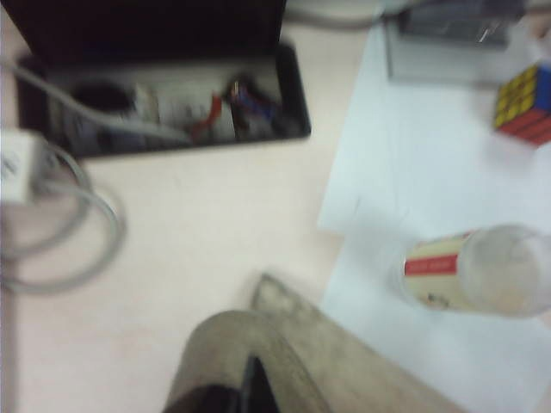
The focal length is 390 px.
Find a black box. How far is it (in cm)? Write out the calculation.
Position in the image: (203, 68)
Edge pixels: (45, 78), (300, 78)
Apparent size = 300 - 45 = 255 px
Real size ~ 24.4 cm
Depth = focal length * real size / apparent size = 390 * 24.4 / 255 = 37.3 cm
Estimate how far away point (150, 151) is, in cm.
36.6
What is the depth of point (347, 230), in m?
0.379
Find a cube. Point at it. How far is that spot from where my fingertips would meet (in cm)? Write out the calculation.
Where the fingertips would meet: pixel (244, 364), depth ~ 9.5 cm
Cube: pixel (523, 107), depth ~ 39.3 cm
Forward = object depth - fingertip depth = 39.3 - 9.5 = 29.8 cm
Right of the fingertips ~ 24.9 cm
Down from the fingertips ~ -13.8 cm
Straight-line distance = sqrt(forward**2 + right**2 + down**2) = sqrt(29.8**2 + 24.9**2 + (-13.8)**2) = 41.2 cm
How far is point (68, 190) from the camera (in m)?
0.328
